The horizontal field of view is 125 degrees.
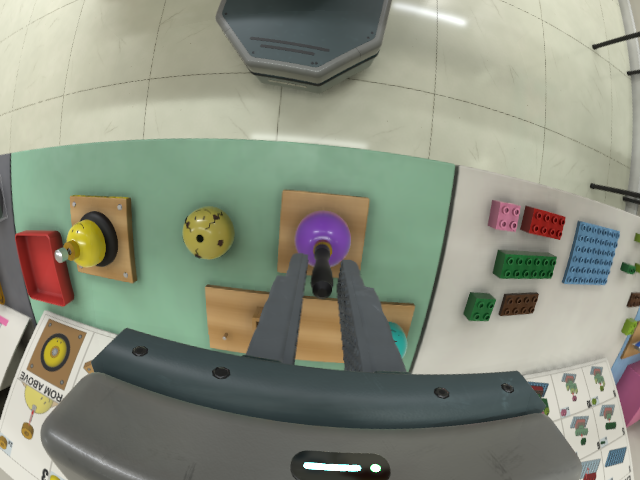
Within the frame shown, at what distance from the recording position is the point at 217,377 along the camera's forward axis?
0.208 ft

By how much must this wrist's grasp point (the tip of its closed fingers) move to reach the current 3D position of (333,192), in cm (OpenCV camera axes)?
(1.2, -7.3, 9.5)

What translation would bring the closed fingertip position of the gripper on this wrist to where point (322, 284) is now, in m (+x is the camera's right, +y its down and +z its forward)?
(0.000, 0.004, -0.032)

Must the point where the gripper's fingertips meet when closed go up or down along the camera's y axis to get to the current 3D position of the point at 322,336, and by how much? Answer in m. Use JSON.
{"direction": "down", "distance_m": 0.093}

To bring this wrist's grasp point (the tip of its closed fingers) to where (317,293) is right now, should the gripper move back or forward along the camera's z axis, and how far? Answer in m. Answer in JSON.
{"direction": "back", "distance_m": 0.032}

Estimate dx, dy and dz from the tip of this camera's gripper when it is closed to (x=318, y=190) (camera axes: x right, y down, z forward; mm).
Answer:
(-4, -75, 94)

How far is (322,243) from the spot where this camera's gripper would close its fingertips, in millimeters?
52

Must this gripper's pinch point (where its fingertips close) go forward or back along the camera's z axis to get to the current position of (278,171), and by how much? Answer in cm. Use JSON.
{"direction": "forward", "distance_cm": 8.9}

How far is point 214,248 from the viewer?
291 mm

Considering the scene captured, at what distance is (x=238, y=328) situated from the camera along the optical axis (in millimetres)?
337

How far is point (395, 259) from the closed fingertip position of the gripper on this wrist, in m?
0.141

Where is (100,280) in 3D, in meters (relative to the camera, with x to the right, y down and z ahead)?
(-0.314, 0.058, 0.333)

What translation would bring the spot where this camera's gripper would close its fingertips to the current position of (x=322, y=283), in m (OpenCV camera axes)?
(0.000, 0.003, -0.031)

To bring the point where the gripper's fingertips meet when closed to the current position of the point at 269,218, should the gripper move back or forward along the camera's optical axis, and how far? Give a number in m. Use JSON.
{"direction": "forward", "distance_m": 0.102}

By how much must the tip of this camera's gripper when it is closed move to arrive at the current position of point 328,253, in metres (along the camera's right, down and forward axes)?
(0.005, -0.012, 0.033)

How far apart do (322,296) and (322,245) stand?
8.0 centimetres

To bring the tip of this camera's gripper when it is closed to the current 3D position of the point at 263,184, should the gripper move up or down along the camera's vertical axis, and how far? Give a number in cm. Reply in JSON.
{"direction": "up", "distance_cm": 8.1}

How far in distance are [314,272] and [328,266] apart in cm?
1.4

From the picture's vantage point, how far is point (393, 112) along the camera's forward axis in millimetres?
1029
